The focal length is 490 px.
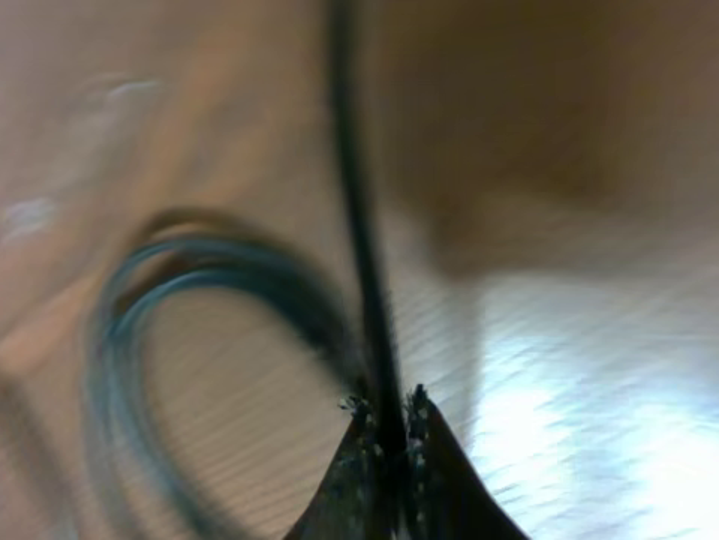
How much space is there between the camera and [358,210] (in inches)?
5.07

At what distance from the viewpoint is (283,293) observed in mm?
144

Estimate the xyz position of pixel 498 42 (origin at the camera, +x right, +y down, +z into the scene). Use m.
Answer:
(0.031, -0.050, 0.105)

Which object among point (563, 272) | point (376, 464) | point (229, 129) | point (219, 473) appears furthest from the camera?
point (219, 473)

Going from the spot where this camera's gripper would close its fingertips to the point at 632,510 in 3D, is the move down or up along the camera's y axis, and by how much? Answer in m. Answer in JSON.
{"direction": "down", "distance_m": 0.030}

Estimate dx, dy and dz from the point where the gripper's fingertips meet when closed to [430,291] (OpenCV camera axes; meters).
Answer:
(0.014, -0.029, 0.033)

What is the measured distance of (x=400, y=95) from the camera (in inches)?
4.57

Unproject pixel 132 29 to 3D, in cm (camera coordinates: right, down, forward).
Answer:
(-6.3, -6.7, 13.8)

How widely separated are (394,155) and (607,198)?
0.167 ft

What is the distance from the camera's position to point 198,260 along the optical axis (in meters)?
0.15

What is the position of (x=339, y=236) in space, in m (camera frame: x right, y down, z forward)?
(-0.005, -0.009, 0.133)

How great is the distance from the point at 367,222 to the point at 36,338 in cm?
14.4

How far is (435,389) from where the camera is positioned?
136 mm

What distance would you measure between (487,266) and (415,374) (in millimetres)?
38

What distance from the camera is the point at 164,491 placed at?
19.1 cm

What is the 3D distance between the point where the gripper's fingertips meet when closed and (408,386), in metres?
0.04

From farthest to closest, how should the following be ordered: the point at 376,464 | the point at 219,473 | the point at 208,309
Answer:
the point at 219,473 > the point at 208,309 > the point at 376,464

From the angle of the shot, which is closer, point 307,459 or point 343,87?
point 343,87

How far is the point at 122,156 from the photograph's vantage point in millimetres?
152

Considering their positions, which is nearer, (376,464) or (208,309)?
(376,464)

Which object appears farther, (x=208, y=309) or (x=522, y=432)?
(x=208, y=309)

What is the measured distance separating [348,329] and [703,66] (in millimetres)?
104

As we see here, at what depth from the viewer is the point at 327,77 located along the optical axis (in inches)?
4.78

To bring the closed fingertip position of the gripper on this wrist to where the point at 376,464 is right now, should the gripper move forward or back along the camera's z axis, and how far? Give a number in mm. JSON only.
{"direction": "back", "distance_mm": 17}

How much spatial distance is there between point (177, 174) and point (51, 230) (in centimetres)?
5.9

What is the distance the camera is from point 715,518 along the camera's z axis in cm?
11.8
